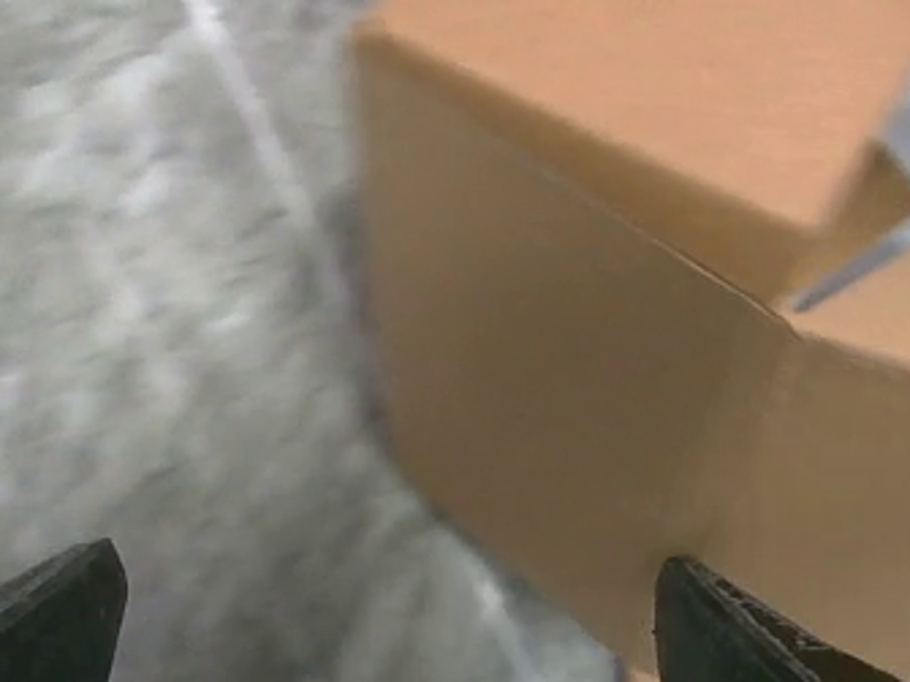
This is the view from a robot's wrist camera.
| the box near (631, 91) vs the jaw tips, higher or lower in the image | higher |
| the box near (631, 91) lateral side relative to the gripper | right |
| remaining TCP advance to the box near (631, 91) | 27 millimeters |
